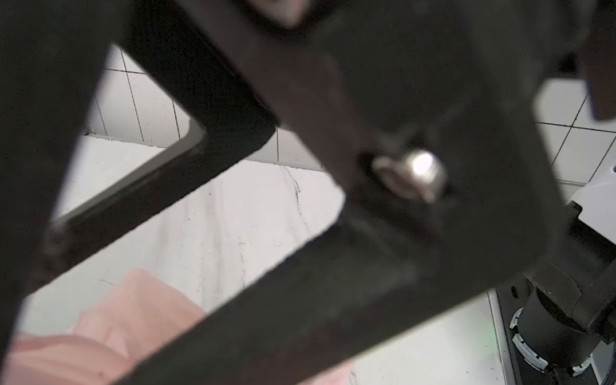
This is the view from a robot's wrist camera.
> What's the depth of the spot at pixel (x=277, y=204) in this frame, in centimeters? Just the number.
53.3
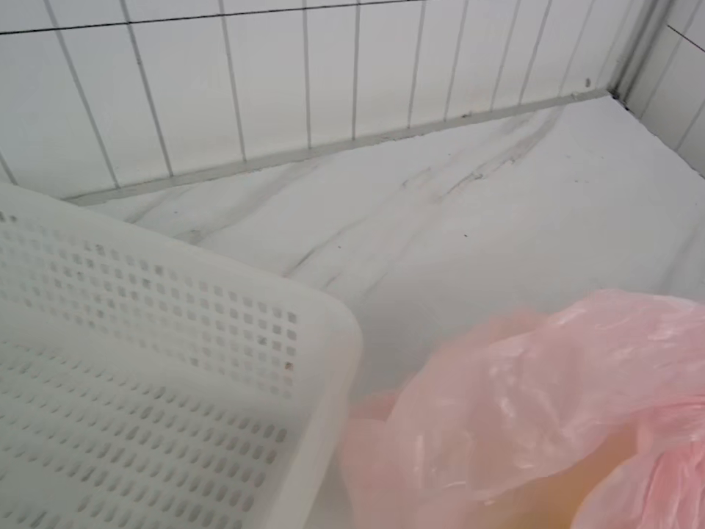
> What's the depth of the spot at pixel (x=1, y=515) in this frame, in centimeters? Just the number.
32.3
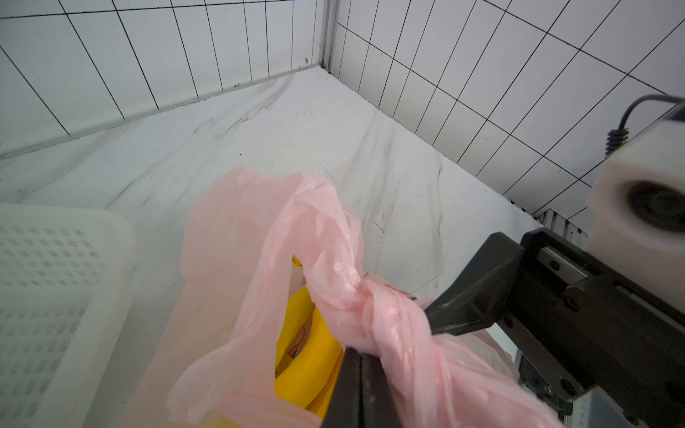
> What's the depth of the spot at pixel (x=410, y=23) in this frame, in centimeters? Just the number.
55.0
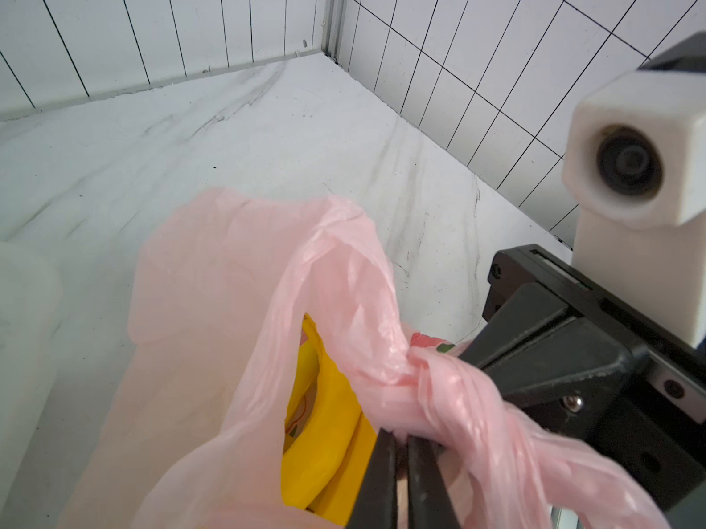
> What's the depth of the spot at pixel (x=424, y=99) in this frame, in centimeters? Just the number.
62.2
